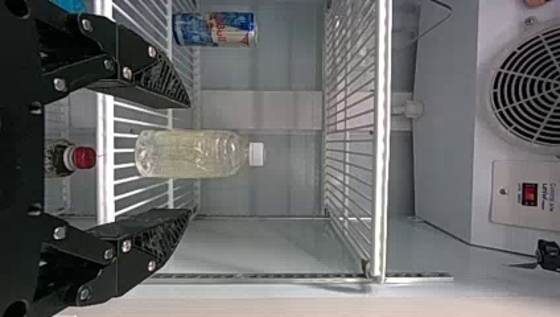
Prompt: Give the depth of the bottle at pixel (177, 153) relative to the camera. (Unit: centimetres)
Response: 33.8 cm.

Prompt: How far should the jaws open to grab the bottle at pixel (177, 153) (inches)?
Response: About 2.2 in, judging by the image.

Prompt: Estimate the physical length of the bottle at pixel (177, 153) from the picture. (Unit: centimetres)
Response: Around 15.1 cm long.

